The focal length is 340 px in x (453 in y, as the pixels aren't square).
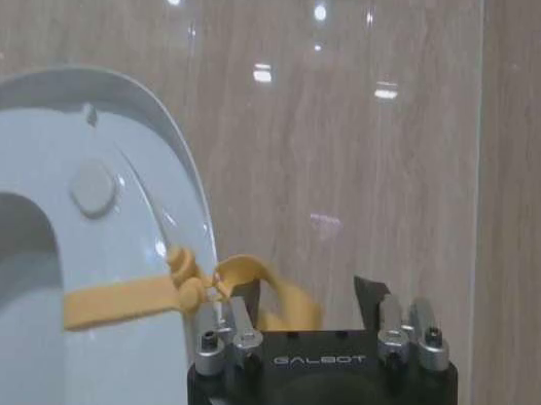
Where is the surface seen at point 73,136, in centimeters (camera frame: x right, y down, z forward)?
(-15.9, -4.1, 28.0)

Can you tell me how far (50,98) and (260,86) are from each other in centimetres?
30.7

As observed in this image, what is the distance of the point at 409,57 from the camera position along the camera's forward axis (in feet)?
1.774

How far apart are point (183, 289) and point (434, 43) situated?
526 millimetres

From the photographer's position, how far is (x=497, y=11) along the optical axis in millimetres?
531

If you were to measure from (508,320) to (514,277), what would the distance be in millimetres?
49

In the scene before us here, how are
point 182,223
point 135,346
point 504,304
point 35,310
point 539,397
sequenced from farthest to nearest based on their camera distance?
1. point 504,304
2. point 539,397
3. point 35,310
4. point 182,223
5. point 135,346

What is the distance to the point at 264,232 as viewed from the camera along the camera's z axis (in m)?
0.536

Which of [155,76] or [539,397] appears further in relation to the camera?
[155,76]

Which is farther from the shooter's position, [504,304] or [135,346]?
[504,304]

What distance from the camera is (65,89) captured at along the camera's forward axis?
13.71 inches

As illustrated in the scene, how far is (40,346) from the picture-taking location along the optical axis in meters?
0.281

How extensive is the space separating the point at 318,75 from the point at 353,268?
24.8 cm

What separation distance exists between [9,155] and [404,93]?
1.682 feet

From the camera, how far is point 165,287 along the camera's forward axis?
0.219 m

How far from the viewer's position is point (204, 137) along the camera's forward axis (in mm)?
566

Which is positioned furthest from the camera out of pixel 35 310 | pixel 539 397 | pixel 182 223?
pixel 539 397

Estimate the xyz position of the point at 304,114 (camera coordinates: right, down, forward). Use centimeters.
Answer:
(5.9, -11.1, 55.0)

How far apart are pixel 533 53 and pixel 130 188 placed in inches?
21.28

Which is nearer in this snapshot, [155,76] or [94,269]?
[94,269]

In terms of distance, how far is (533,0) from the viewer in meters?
0.449

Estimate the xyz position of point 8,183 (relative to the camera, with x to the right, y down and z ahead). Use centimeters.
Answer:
(-20.1, -1.1, 27.0)

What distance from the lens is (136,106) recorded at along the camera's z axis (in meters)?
0.319
